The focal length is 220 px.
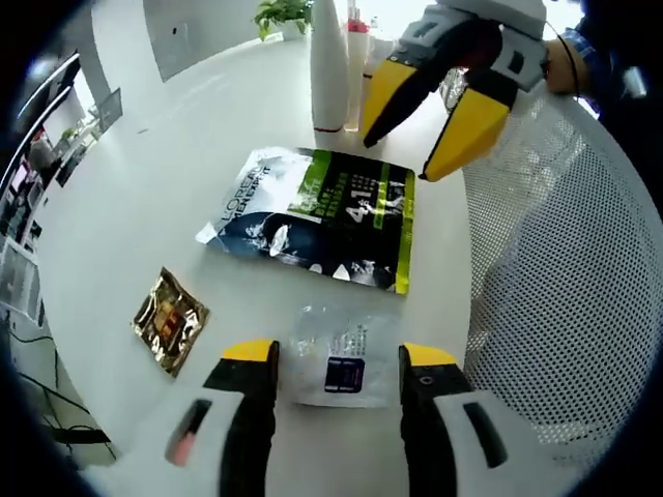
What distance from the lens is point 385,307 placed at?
5.30 inches

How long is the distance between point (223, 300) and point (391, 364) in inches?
4.66

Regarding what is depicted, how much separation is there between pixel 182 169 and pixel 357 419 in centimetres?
29.4

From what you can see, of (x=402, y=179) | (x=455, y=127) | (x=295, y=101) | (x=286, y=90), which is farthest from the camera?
(x=286, y=90)

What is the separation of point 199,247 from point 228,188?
0.205 feet

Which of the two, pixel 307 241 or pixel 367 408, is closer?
pixel 367 408

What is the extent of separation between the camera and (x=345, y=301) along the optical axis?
13.6cm

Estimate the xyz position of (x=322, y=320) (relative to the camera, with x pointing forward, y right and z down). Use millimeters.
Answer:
(130, -8, 44)

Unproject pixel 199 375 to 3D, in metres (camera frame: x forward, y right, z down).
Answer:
(0.109, -0.092, 0.086)

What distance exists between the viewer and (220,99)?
0.966ft

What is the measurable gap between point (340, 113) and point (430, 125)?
0.156m

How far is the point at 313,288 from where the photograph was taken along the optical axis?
0.139 meters

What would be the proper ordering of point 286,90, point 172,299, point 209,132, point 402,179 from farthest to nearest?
1. point 286,90
2. point 209,132
3. point 402,179
4. point 172,299

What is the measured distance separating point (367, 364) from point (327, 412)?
0.129 ft

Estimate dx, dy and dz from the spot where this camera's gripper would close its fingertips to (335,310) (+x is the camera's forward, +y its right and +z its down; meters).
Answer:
(0.009, 0.002, -0.012)

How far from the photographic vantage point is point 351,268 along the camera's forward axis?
14.2 centimetres

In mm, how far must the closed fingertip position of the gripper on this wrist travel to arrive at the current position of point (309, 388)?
38

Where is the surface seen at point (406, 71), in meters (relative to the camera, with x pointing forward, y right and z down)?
(0.072, 0.033, -0.081)

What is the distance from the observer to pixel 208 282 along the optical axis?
0.459ft

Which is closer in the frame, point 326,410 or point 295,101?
point 326,410

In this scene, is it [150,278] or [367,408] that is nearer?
[367,408]

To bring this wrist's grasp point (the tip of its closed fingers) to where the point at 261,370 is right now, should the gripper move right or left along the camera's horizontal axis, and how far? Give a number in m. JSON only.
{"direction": "left", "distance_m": 0.027}

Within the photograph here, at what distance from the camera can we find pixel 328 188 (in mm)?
172

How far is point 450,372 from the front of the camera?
71mm

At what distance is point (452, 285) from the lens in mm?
141

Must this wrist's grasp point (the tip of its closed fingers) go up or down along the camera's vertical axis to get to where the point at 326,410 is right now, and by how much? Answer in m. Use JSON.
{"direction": "down", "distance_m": 0.046}

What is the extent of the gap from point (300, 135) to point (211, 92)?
0.331 m
